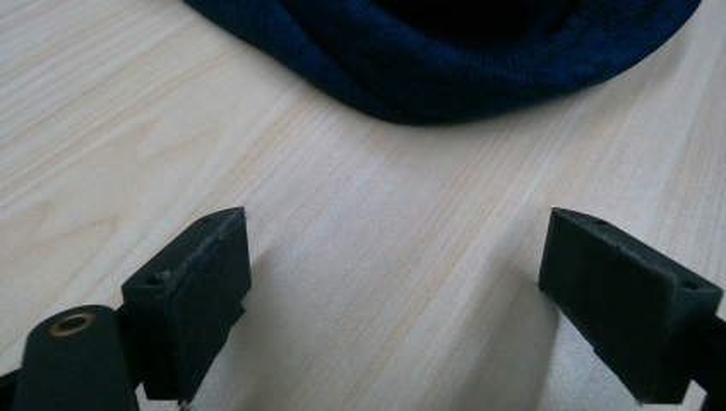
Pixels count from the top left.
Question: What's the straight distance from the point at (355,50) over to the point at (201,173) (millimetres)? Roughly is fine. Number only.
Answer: 67

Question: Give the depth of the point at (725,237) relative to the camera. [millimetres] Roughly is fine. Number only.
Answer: 114

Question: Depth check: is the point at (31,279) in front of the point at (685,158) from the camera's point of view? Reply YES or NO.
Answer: YES.

